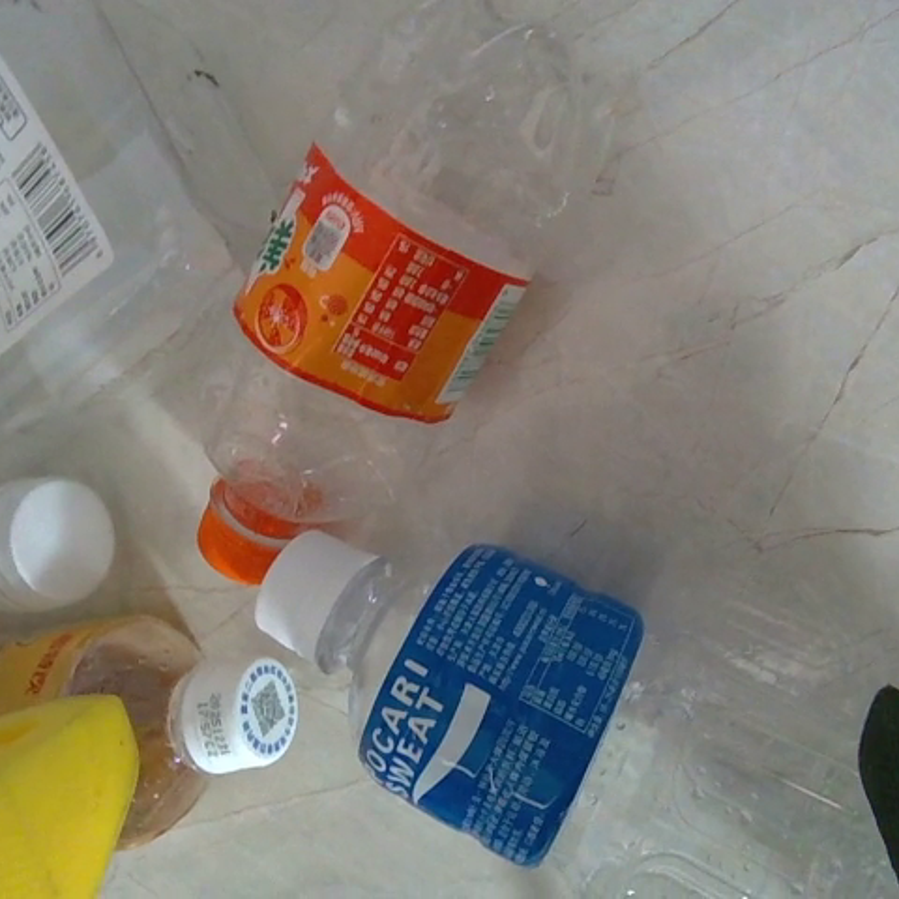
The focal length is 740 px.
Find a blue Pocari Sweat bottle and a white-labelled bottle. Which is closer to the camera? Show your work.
Blue Pocari Sweat bottle: at (487, 663), depth ≈ 15.4 cm
White-labelled bottle: at (27, 544), depth ≈ 20.9 cm
Depths: 15.4 < 20.9
Answer: blue Pocari Sweat bottle
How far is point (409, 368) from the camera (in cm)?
16.5
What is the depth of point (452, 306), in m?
0.16
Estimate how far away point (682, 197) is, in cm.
18.3
